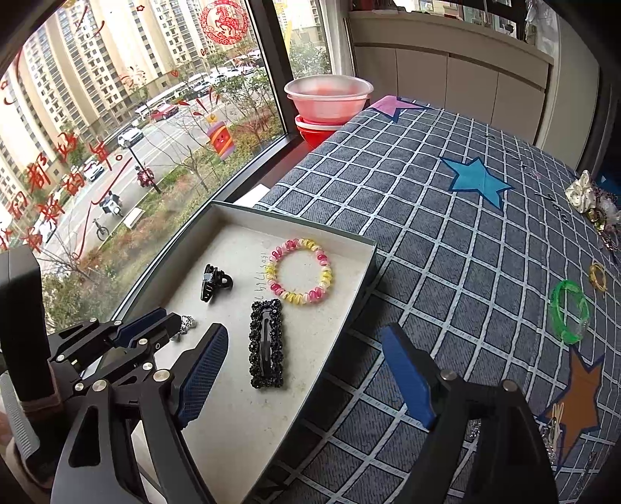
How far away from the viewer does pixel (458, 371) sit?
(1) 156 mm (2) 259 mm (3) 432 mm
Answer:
1
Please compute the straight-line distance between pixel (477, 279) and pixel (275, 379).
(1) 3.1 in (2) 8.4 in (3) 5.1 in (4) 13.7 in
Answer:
2
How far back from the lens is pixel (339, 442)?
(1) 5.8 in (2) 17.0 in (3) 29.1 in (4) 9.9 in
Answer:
1
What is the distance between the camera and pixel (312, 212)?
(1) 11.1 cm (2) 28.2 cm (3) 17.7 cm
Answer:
2
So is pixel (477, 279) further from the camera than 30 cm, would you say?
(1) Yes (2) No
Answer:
2
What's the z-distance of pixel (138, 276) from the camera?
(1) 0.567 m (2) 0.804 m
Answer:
2
